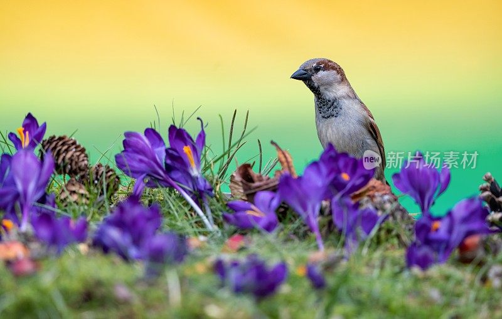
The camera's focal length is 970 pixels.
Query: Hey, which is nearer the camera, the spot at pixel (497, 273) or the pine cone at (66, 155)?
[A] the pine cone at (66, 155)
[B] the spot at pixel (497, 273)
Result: B
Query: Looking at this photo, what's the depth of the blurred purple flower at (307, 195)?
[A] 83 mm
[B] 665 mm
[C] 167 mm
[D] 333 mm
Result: B
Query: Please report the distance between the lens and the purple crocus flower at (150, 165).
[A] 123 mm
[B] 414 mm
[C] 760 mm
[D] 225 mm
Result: C
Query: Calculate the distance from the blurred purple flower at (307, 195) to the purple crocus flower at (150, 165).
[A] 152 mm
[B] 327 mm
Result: A
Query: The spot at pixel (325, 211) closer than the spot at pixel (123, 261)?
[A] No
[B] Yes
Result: A
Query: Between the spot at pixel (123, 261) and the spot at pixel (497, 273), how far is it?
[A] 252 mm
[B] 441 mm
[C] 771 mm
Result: A
